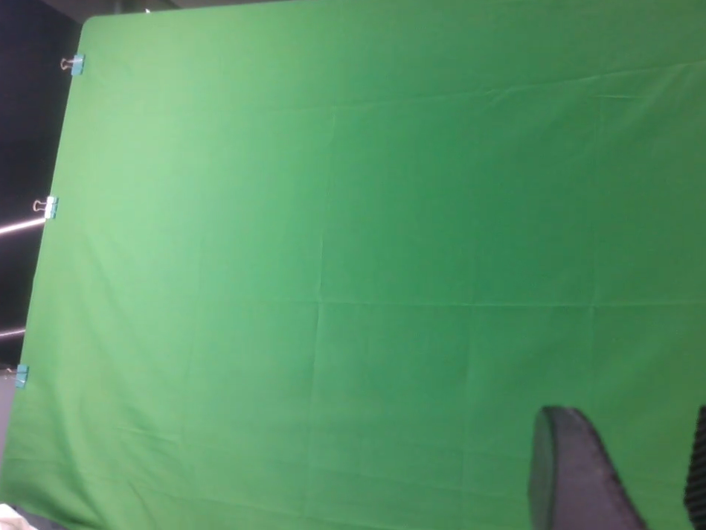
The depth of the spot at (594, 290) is 65.4 cm.
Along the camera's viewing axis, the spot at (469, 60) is 73.3 cm out.
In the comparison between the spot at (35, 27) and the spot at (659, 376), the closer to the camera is the spot at (659, 376).
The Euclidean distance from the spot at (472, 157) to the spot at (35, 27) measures 76.4 cm.
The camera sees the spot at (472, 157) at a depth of 71.5 cm.
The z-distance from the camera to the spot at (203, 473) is 78.1 cm.
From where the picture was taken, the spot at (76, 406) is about 87.3 cm away.
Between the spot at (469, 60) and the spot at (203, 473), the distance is 54.9 cm.
